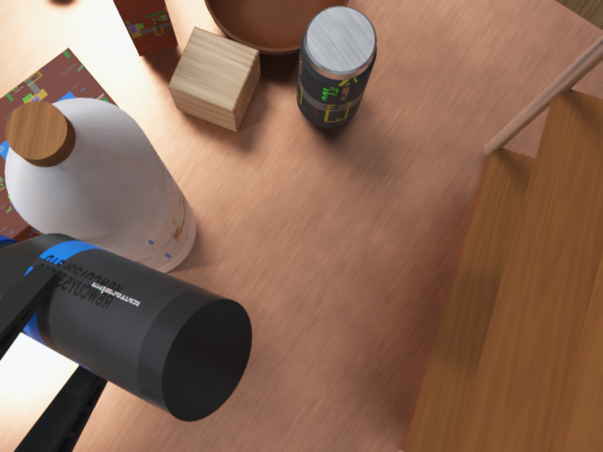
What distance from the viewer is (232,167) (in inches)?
26.40

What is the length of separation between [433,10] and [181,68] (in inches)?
10.15

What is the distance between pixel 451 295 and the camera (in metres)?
0.644

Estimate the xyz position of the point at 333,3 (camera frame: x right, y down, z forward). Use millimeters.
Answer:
(30, -211, 679)

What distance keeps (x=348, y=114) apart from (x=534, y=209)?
0.214 meters

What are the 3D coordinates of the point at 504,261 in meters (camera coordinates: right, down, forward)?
(0.184, 0.032, 0.651)

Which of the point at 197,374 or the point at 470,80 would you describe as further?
the point at 470,80

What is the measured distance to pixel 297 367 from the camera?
0.643 meters

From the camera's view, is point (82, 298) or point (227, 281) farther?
point (227, 281)

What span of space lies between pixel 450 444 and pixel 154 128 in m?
0.392

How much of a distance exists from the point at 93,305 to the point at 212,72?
34.0cm

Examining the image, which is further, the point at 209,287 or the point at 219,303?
the point at 209,287

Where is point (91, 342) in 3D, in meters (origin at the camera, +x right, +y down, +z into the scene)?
(-0.095, 0.053, 0.324)

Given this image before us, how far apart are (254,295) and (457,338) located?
186 mm

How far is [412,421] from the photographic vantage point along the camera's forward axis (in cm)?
63.5

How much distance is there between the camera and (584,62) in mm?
461

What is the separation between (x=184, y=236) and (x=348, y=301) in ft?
0.536

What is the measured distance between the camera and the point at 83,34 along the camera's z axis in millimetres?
686

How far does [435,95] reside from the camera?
0.689 metres

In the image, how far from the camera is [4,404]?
2.065ft

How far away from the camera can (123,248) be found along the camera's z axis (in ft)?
1.579
